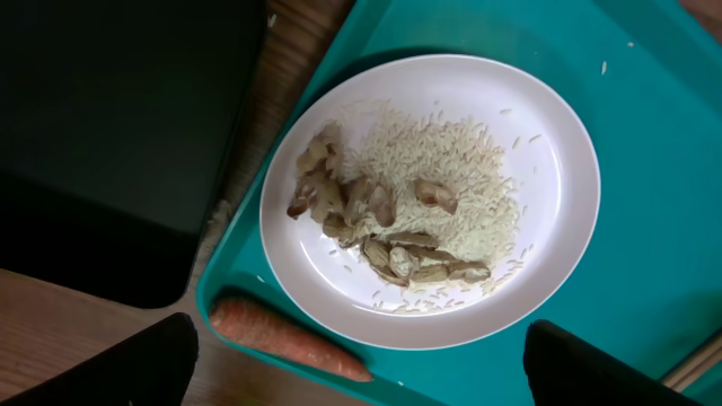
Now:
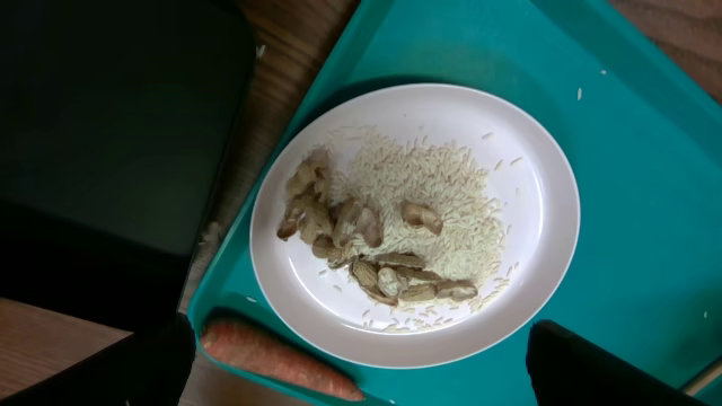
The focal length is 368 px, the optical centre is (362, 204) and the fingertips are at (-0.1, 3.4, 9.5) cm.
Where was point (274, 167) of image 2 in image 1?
[285, 142]
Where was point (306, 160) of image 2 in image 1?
[317, 136]
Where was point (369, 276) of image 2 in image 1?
[380, 256]
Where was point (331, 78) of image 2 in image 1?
[344, 49]
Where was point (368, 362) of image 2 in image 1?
[377, 343]
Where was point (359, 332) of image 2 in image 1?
[368, 313]
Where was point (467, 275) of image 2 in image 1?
[480, 257]
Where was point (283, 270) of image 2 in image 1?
[293, 249]
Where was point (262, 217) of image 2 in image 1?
[272, 194]
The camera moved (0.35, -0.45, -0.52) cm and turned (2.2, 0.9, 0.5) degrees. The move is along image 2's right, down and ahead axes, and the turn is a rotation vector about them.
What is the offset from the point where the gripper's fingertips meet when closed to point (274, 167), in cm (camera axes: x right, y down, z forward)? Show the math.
In image 1: (285, 142)
Lens distortion: small
Without the rotation = (285, 142) rotated by (-2.2, -0.9, -0.5) degrees = (279, 157)
Parallax in y = 157 - 167 = -10 px
Pixels from centre = 157 - 204 = -47 px
Depth = (focal length × move down - pixels from centre × move ahead) / parallax = (368 × (-0.45) - (-47) × (-0.52)) / (-10) = (-165.6 - 24.44) / (-10) = -190.04 / (-10) = 19.0 cm
Right of the camera = (x - centre x) × depth / focal length = (274 - 362) × 19.0 / 368 = -4.5 cm
Down from the camera = (y - centre y) × depth / focal length = (167 - 204) × 19.0 / 368 = -1.9 cm
From the fingertips = (right, down, depth) - fingertips = (-4.5, -1.9, 19.0) - (-0.1, 3.4, 9.5) = (-4.4, -5.3, 9.5) cm
Between the fingers? no
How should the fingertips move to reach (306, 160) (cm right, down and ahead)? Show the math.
In image 1: (317, 136)
Lens distortion: small
Without the rotation = (317, 136) rotated by (-2.2, -0.9, -0.5) degrees = (311, 151)
Parallax in y = 151 - 160 = -9 px, too small to triangulate
Depth ≈ 19.6 cm
Right of the camera = (x - centre x) × depth / focal length = (306 - 362) × 19.6 / 368 = -3.0 cm
Down from the camera = (y - centre y) × depth / focal length = (160 - 204) × 19.6 / 368 = -2.3 cm
From the fingertips = (right, down, depth) - fingertips = (-3.0, -2.3, 19.6) - (-0.1, 3.4, 9.5) = (-2.9, -5.7, 10.1) cm
Between the fingers? no
